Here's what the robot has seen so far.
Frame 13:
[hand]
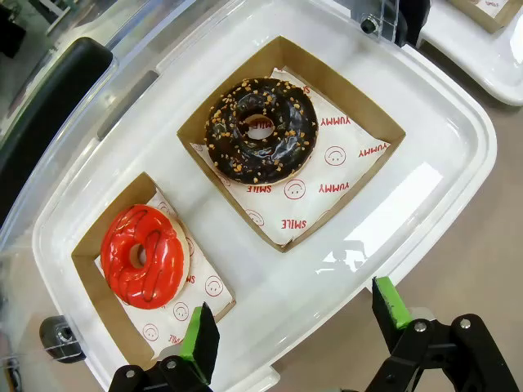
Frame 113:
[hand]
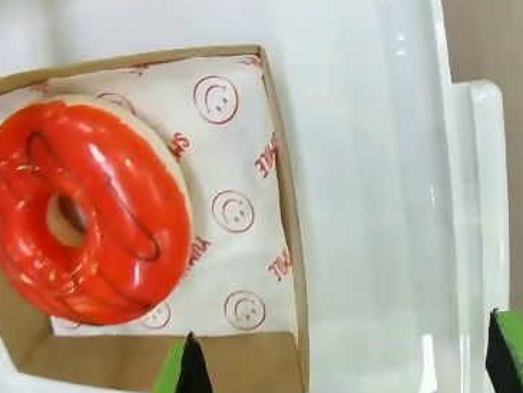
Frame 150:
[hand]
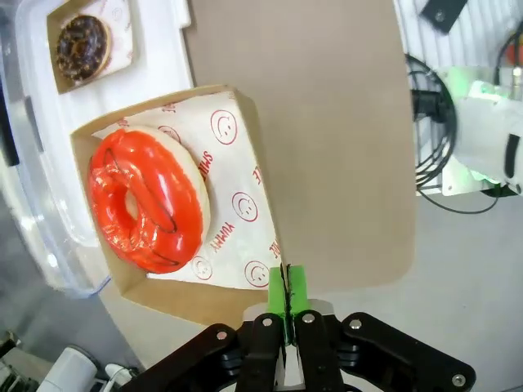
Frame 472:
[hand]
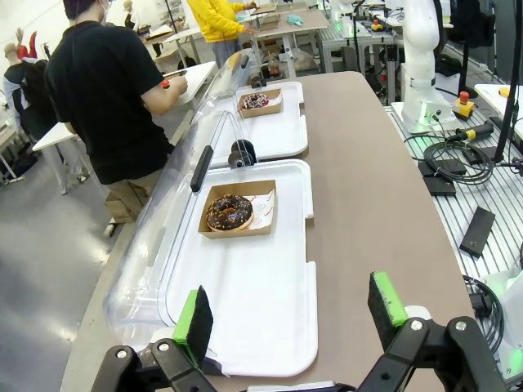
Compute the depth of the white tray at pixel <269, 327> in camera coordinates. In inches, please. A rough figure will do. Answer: 16
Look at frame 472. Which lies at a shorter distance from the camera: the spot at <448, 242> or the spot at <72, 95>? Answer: spot at <448, 242>
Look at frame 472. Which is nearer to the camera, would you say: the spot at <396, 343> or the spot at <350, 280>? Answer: spot at <396, 343>
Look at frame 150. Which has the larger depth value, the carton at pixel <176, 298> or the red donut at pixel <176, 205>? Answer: carton
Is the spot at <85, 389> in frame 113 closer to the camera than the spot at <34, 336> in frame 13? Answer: Yes.
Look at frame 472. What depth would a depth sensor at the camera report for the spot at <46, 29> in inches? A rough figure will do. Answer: 126
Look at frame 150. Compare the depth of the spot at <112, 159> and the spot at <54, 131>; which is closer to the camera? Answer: spot at <112, 159>
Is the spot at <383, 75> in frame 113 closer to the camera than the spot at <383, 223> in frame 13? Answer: Yes.
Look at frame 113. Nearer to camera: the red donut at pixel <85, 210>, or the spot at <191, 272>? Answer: red donut at pixel <85, 210>
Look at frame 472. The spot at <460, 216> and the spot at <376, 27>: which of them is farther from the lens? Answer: spot at <376, 27>
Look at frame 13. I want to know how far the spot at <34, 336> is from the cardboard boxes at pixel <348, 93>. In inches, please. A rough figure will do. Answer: 20
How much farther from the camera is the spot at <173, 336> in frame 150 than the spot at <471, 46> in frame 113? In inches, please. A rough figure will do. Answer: 64
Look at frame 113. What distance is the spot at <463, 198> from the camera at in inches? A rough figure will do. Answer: 7
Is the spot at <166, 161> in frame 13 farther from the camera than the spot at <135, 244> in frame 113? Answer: Yes.
